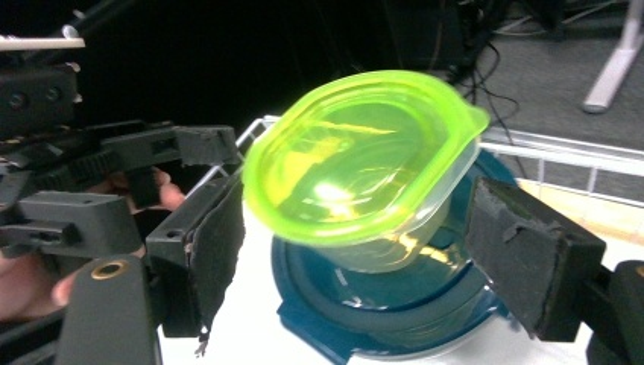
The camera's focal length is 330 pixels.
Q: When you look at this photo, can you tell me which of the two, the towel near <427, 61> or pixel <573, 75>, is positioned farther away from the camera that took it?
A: Not in frame
Q: depth from camera for pixel <574, 72>
A: 1.41 m
Q: How far does the camera sit from the blue lid near <380, 315>?
A: 0.16 m
